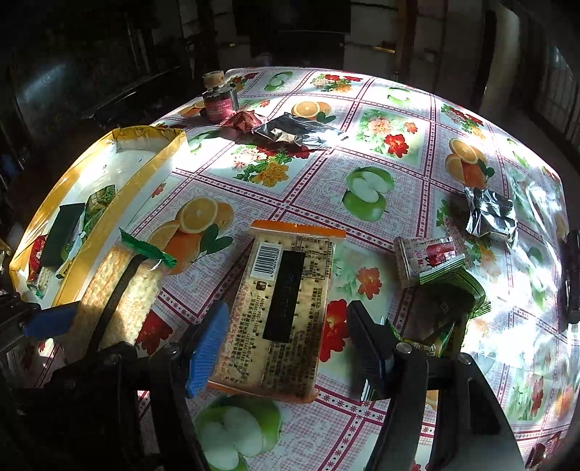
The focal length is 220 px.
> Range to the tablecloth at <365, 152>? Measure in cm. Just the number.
24.7
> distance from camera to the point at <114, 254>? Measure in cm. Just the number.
10.6
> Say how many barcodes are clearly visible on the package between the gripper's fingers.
There is one barcode.
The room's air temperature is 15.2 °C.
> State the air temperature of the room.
15.2 °C
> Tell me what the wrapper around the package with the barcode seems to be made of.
Clear plastic
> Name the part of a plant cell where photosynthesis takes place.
Photosynthesis takes place in the chloroplasts.
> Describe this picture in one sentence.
A robot gripper reaches over a table with a fruit-and-flower-print cloth, where packaged food, crumpled wrappers, a small jar and a yellow-edged box are spread out.
